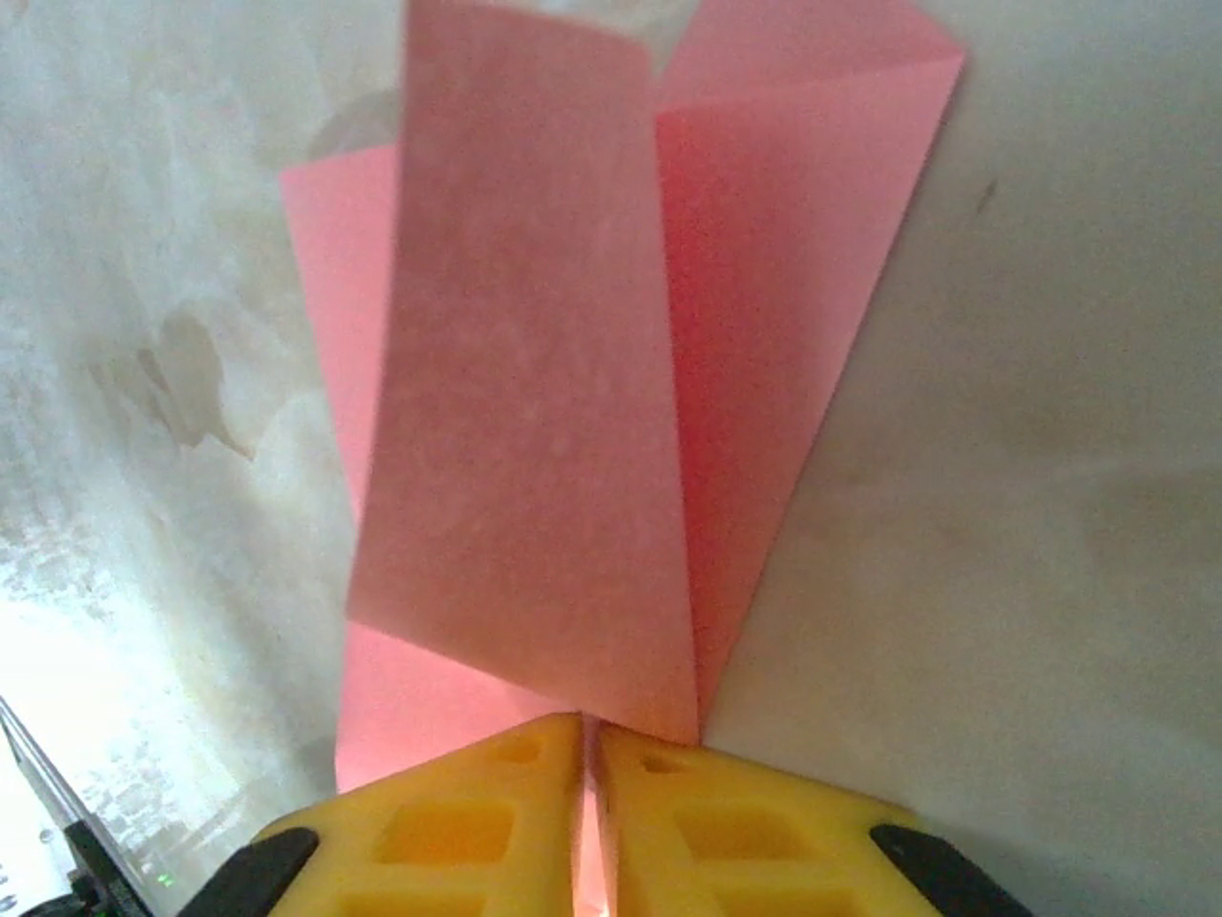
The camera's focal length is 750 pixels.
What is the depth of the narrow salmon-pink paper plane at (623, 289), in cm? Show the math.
Real span: about 6.8 cm
Edge pixels: (623, 39), (623, 723)
Apparent span = 723 - 39 = 684 px
Depth = focal length * real span / apparent span = 750 * 6.8 / 684 = 7.5 cm
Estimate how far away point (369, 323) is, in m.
0.10
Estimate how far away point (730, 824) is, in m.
0.07
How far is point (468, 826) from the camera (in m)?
0.07
